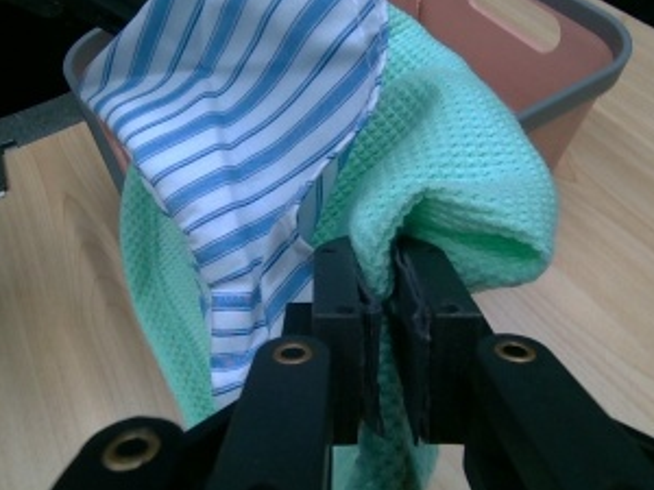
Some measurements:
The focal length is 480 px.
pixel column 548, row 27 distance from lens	35 centimeters.
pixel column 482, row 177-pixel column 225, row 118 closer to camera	Pixel column 482, row 177.
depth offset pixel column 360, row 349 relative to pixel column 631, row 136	-25 centimeters.
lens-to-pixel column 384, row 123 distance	10 centimeters.
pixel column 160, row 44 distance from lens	12 centimeters.
